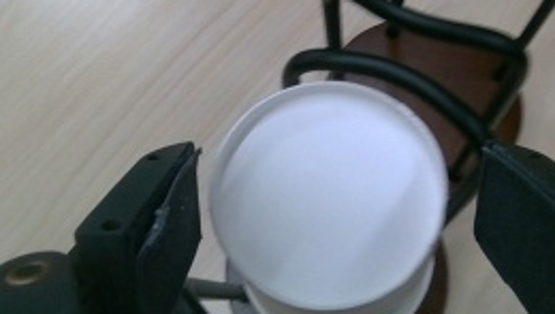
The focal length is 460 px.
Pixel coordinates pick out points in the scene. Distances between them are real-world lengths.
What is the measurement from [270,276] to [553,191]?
0.060m

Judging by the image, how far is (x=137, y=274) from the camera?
7.0 cm

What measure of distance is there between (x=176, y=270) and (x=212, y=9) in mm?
245

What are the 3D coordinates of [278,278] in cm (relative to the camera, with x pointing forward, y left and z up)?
(10.4, 0.0, -2.7)

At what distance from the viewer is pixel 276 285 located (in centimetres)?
10.3

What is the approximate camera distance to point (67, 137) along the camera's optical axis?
10.93 inches

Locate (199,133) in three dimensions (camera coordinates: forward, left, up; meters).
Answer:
(0.269, 0.045, 0.014)

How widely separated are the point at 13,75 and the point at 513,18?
0.314 metres

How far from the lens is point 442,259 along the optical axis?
222 millimetres

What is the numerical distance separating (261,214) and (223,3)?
0.223 m

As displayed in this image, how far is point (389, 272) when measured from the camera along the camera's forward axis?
93mm

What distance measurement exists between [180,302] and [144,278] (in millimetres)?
20

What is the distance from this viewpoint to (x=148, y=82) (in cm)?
28.5

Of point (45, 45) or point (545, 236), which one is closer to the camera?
point (545, 236)

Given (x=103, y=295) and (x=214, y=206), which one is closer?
(x=103, y=295)

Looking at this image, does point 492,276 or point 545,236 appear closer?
point 545,236

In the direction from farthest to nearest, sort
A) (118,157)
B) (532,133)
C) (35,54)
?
(35,54)
(118,157)
(532,133)

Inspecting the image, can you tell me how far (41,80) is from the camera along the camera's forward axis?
29.5 centimetres

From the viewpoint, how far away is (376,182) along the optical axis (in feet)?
0.295

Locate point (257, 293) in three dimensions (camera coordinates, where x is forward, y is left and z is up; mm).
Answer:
(109, 5, -32)

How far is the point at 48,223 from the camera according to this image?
0.260 meters

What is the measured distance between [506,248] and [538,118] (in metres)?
0.193

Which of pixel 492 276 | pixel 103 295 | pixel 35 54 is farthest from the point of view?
pixel 35 54
